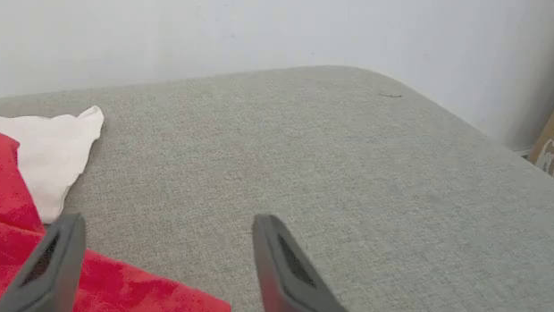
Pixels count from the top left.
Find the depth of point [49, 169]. It's 25.3 centimetres away.
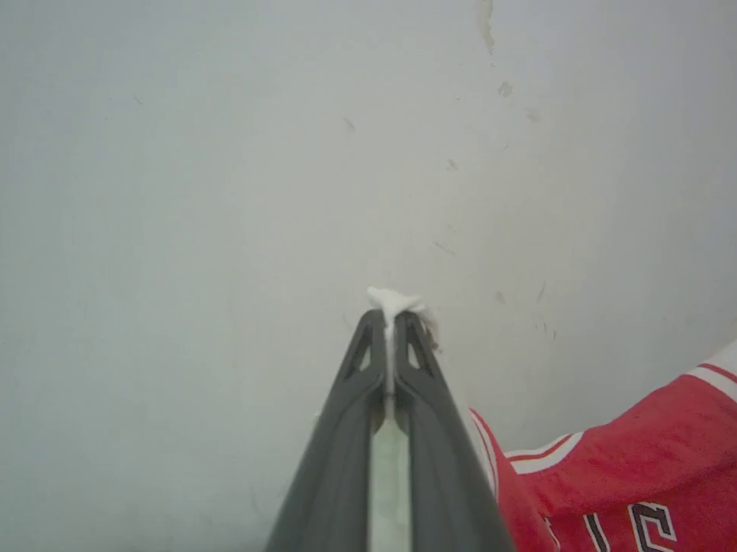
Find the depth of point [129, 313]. It's 41.3 centimetres away.
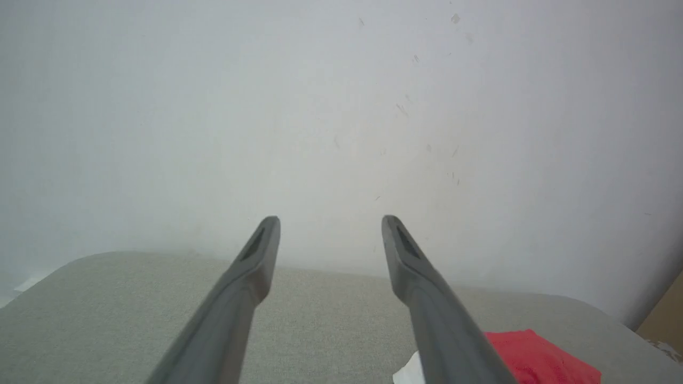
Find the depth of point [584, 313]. It's 50.7 centimetres away.
